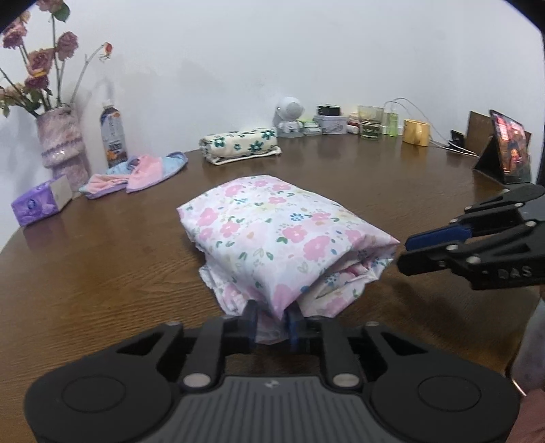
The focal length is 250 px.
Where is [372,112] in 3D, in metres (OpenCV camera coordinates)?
(0.333, -0.448, 0.711)

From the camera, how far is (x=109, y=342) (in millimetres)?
157

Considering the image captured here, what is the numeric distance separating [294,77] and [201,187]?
580 mm

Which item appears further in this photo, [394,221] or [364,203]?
[364,203]

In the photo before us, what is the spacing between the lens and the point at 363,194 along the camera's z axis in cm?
35.2

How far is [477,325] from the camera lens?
14.6 centimetres

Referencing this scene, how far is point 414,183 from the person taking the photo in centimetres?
39.1

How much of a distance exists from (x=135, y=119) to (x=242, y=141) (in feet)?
1.190

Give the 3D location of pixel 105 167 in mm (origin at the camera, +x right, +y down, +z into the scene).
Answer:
(-499, -236, 609)

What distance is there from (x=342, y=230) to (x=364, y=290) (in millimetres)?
59

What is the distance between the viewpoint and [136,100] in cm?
55.5

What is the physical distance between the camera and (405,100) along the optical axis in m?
0.904

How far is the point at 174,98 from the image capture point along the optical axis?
1.980ft

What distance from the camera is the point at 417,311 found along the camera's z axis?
0.169 meters

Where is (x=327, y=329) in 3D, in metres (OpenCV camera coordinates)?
(0.021, 0.031, 0.091)

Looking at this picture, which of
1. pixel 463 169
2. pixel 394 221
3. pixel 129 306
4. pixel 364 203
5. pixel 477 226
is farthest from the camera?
pixel 463 169

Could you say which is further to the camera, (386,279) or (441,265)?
(386,279)

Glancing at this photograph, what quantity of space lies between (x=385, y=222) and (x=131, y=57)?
0.757 meters

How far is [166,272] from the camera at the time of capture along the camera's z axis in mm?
227

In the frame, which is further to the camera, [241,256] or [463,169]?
[463,169]

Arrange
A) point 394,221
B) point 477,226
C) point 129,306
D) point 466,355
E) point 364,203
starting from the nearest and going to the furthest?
point 466,355
point 477,226
point 129,306
point 394,221
point 364,203

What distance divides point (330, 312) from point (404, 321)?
59mm

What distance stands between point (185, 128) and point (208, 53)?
24.7cm
